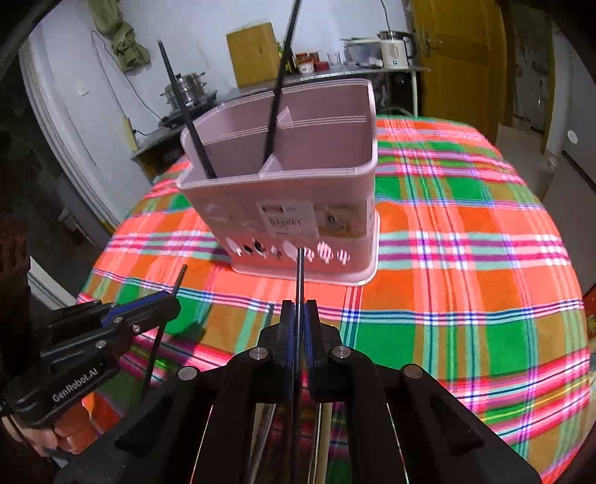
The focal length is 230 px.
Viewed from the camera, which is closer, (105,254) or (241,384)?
(241,384)

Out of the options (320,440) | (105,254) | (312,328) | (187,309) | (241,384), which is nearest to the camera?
(241,384)

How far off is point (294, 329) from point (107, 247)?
458 mm

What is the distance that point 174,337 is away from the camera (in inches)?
7.72

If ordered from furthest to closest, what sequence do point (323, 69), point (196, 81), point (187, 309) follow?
1. point (323, 69)
2. point (196, 81)
3. point (187, 309)

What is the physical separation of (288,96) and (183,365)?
0.846 feet

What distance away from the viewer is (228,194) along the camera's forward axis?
146mm

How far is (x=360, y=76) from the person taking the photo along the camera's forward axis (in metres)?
1.121

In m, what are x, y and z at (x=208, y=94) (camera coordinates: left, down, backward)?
(0.525, -0.935, -1.067)

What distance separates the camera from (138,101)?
3.448 feet

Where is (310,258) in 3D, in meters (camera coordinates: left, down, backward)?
(-0.012, 0.007, -0.185)

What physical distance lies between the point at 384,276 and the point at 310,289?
6.6cm

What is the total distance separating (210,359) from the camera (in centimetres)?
17.4

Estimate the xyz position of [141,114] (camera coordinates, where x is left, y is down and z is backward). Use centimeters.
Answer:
(107.6, -94.3, -111.3)

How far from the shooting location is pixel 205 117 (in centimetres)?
17.5

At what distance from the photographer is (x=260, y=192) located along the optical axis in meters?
0.137

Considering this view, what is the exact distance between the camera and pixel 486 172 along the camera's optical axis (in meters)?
0.222

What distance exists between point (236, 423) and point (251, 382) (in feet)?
0.059

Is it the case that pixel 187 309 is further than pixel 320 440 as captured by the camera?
Yes

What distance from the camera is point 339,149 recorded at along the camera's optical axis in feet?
0.472

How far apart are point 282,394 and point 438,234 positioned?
204 millimetres

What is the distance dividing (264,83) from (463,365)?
1492 millimetres

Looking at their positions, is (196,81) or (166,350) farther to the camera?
(196,81)
